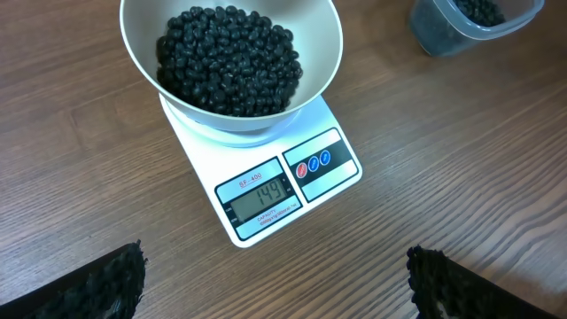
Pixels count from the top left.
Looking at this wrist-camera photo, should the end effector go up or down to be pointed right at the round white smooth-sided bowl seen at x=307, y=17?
up

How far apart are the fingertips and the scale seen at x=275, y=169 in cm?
18.2

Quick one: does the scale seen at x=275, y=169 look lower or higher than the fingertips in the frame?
higher

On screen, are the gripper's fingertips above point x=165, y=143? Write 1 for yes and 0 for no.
0

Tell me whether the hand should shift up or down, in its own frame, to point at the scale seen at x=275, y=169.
down

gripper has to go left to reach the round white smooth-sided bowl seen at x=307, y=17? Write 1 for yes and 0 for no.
0

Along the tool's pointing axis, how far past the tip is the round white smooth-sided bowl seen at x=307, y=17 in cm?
23.0

